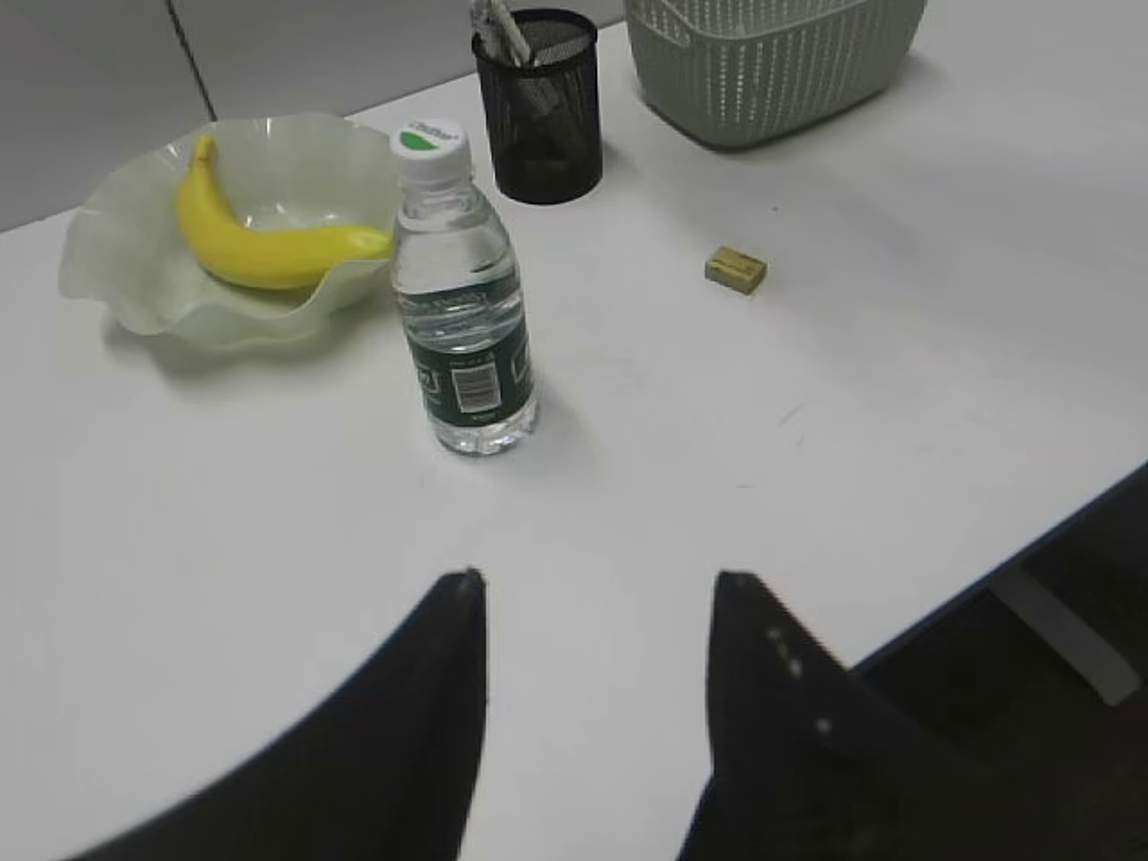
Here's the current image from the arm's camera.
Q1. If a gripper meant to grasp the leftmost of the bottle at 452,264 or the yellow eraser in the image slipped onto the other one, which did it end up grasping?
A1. The yellow eraser

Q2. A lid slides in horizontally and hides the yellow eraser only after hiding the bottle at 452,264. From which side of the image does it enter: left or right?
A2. Left

